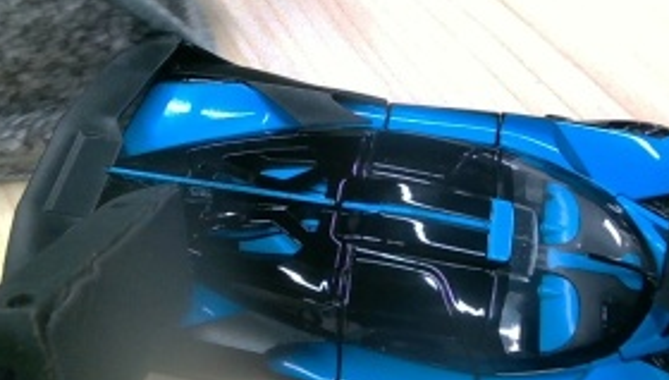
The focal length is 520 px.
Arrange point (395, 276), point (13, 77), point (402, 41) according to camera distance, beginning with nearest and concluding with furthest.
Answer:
point (395, 276) → point (13, 77) → point (402, 41)

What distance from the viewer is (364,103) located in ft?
0.374

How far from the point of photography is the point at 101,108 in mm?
112

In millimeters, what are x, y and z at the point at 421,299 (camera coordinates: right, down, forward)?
(15, 19, 89)

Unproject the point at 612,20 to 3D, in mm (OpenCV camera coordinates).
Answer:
(84, -51, 148)

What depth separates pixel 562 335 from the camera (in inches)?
3.57

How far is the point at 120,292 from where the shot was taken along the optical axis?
0.224ft

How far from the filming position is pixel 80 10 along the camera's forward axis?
11.5cm

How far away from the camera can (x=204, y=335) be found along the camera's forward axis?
0.095 m

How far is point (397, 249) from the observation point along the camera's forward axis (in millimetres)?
90

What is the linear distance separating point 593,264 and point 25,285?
90 millimetres

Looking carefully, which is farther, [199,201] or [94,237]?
[199,201]

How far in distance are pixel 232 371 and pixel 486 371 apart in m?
0.046

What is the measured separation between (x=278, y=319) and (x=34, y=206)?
1.96 inches

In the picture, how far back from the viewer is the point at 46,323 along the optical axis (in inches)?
2.19

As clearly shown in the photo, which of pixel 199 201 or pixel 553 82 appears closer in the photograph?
pixel 199 201

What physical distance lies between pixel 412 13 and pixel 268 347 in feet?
0.357

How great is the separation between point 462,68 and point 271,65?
56mm

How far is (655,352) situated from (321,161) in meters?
0.070

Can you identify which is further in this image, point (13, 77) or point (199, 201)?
point (13, 77)

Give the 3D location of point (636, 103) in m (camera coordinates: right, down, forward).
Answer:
(0.083, -0.024, 0.135)

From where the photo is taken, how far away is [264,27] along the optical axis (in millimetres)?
160

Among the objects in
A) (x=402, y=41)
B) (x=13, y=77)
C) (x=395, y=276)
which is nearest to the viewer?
(x=395, y=276)
